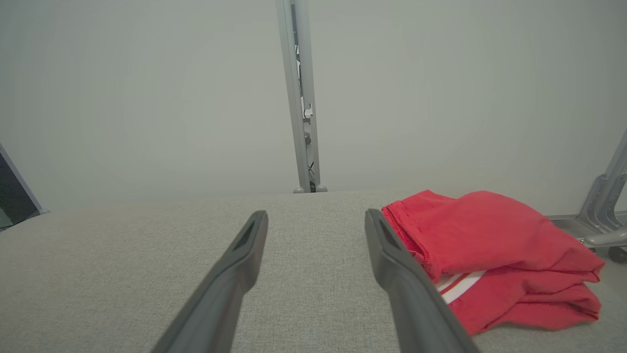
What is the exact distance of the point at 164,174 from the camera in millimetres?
797

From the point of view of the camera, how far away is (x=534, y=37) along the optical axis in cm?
57.6

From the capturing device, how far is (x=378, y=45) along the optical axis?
61.8 cm

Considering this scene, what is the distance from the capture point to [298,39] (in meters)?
0.628

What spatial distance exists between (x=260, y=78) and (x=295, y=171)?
289mm

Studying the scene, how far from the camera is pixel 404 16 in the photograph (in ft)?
1.917

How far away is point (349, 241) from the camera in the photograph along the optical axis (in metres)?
0.343

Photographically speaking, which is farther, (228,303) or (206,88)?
(206,88)

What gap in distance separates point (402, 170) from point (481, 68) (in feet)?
1.101

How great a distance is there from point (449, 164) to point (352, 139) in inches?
12.41

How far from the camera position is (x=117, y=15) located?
597 millimetres

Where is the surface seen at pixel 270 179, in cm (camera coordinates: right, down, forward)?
(-14.1, -5.3, 80.4)

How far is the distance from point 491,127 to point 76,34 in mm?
1172

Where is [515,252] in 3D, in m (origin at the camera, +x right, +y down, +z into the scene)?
(0.193, 0.054, 0.225)

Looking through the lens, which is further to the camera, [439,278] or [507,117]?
[507,117]

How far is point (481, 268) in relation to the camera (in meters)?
0.227

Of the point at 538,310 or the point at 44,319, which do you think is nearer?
the point at 538,310

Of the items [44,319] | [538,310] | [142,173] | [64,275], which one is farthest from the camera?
[142,173]

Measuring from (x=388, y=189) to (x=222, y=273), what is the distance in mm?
463

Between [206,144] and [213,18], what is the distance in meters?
0.334

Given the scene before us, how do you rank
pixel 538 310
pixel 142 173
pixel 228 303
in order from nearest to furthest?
pixel 228 303 → pixel 538 310 → pixel 142 173

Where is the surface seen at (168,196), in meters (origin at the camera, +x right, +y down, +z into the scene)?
(-0.496, 0.003, 0.834)

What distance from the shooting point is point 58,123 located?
720 millimetres
